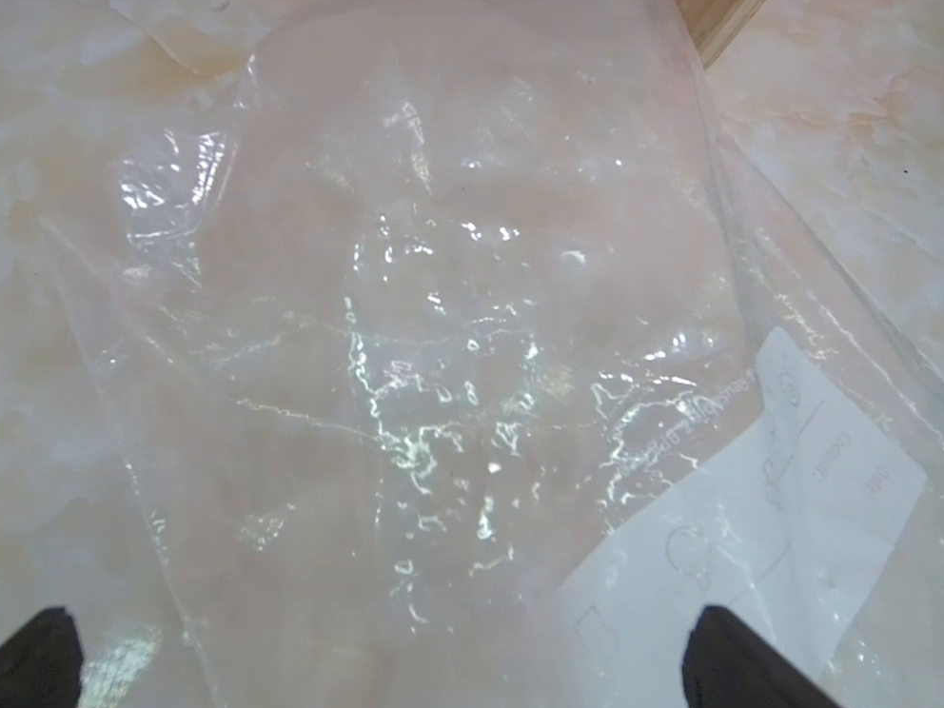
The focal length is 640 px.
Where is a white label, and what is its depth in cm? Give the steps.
Position in the image: (771, 538)
Edge pixels: (607, 538), (828, 662)
Size in pixels = √((828 − 607)² + (662 − 538)²) = 253 px
Actual size ≈ 7.5 cm
Distance from the camera = focal length × actual size ÷ size in pixels = 640 × 7.5 ÷ 253 = 19.0 cm
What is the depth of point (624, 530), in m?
0.201
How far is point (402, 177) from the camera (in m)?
0.242
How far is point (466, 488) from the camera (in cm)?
19.7
